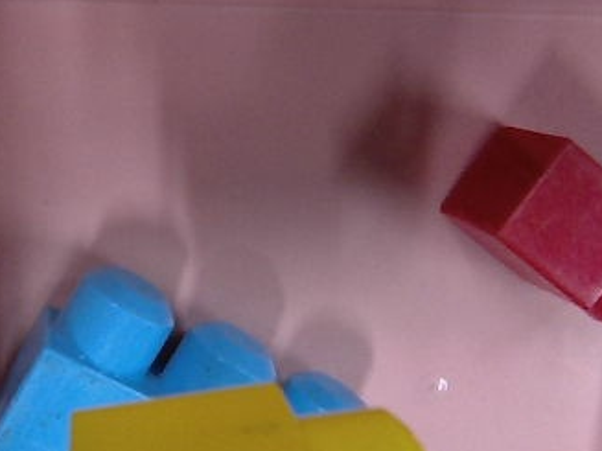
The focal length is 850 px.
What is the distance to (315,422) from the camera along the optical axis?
0.145 m

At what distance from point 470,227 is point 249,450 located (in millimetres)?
130

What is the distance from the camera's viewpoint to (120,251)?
0.231 m

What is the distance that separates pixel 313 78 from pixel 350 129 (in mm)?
18

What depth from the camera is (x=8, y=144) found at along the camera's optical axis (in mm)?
215

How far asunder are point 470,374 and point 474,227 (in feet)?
0.194

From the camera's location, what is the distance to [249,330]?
0.249m

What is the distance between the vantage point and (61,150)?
21.9 cm

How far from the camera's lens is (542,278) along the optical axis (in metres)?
0.237

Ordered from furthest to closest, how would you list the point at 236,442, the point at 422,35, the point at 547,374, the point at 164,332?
the point at 547,374 → the point at 422,35 → the point at 164,332 → the point at 236,442

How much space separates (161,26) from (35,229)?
6.3 centimetres

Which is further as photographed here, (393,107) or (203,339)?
(393,107)

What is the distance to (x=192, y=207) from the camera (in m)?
0.234

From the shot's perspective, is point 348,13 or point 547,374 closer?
point 348,13

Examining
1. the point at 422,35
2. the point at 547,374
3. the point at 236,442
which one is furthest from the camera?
the point at 547,374

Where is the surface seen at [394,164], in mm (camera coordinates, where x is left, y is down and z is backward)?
(-27, -17, -248)

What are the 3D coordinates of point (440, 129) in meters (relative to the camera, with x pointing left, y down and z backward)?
(-0.040, -0.027, -0.250)

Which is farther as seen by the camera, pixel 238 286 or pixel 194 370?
pixel 238 286

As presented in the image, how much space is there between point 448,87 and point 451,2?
2.5cm

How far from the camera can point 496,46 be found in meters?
0.248

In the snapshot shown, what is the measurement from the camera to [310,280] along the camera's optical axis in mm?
250

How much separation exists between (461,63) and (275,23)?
0.056 meters

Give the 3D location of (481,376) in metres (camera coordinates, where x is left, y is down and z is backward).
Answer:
(-0.056, 0.047, -0.276)
